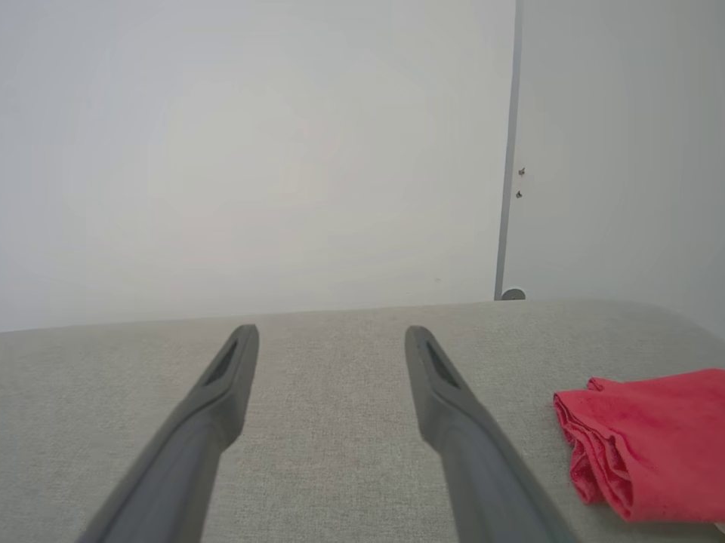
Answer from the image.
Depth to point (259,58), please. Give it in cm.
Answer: The distance from the camera to point (259,58) is 55.0 centimetres.
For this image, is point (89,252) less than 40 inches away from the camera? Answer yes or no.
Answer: Yes.
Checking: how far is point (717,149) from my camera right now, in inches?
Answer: Point (717,149) sits 23.2 inches from the camera.
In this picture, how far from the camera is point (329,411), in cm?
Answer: Measured from the camera, point (329,411) is 29.0 centimetres away.
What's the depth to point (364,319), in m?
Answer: In camera coordinates, point (364,319) has a depth of 0.447 metres.
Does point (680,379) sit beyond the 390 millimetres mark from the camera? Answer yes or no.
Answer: No.
